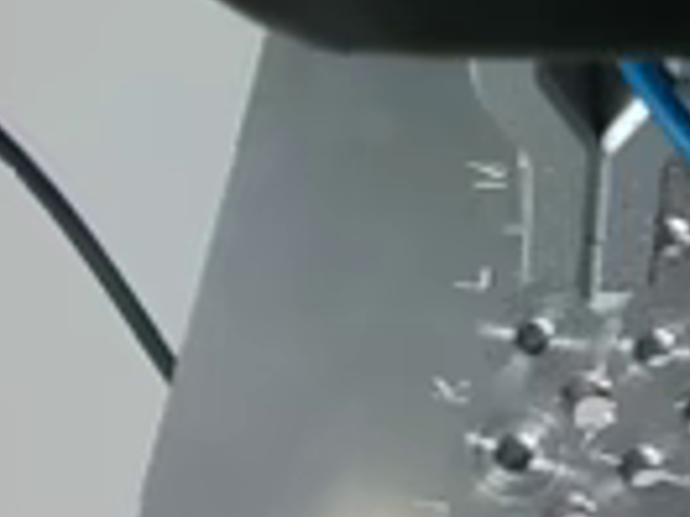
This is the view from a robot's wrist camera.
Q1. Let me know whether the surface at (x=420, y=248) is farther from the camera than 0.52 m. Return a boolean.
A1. False

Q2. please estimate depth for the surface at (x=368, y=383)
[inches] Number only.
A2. 10.5

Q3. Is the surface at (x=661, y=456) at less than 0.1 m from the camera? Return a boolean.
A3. False

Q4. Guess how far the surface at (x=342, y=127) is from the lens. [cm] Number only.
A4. 28.9

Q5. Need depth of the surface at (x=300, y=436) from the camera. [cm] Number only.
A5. 26.7

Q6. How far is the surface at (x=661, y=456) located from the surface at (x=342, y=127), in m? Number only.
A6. 0.085

